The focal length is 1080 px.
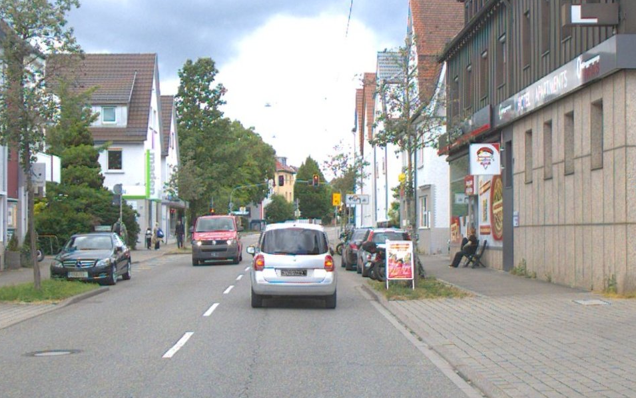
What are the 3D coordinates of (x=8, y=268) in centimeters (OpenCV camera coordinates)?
(-1022, 217, 3544)

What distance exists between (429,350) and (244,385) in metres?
4.10

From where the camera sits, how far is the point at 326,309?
68.9ft

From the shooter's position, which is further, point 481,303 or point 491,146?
point 491,146

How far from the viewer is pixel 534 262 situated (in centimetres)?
2853

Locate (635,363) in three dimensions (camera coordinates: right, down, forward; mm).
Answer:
(3499, 1727, 11854)

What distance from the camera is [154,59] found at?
75.2 metres

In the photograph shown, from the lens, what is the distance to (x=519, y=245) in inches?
1193

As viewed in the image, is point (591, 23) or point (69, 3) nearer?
point (591, 23)

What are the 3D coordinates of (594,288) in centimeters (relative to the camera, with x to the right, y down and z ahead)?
(590, 182, 2296)

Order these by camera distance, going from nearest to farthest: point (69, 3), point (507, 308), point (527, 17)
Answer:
point (507, 308)
point (69, 3)
point (527, 17)

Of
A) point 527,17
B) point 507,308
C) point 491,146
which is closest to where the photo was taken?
point 507,308

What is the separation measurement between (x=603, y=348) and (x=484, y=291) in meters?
11.7

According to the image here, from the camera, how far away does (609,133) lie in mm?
21758

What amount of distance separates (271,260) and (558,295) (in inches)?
255

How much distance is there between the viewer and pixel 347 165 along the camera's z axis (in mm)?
58475

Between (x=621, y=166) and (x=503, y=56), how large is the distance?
41.3 feet

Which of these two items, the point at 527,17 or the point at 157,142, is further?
the point at 157,142

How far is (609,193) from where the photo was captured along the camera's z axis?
859 inches

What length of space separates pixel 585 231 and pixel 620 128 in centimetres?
319

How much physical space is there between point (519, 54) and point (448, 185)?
19.4 m

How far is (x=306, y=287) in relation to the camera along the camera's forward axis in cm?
1977

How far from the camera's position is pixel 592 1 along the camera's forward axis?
20983 mm
